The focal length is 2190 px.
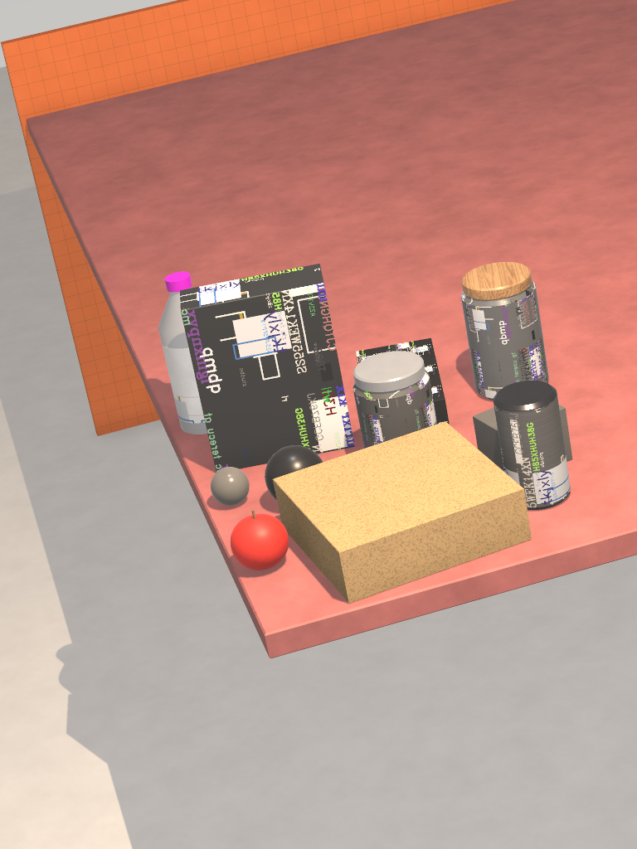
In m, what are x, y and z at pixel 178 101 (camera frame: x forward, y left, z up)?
(3.829, 0.245, 0.566)

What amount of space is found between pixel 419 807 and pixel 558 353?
691mm

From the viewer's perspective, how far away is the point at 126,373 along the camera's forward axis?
4.134m

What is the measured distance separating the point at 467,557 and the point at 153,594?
1.444 metres

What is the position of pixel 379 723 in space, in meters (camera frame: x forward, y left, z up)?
(3.122, -0.087, -0.427)

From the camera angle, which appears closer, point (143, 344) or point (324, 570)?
point (324, 570)

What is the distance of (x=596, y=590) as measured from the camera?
131.65 inches

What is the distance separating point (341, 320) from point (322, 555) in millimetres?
664

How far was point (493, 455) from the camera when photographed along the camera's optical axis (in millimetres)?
2346

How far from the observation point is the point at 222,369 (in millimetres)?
2431

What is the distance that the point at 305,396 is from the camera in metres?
2.452

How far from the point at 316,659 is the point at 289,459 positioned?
1.017 meters

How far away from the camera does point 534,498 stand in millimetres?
2266

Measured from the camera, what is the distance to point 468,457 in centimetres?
227.9

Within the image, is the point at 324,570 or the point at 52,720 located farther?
the point at 52,720

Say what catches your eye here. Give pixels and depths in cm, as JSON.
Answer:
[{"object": "can", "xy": [532, 442], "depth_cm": 223.7}, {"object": "jar", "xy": [392, 396], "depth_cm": 235.4}]

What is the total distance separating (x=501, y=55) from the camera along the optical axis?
3.736m

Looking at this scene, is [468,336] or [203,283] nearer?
[468,336]
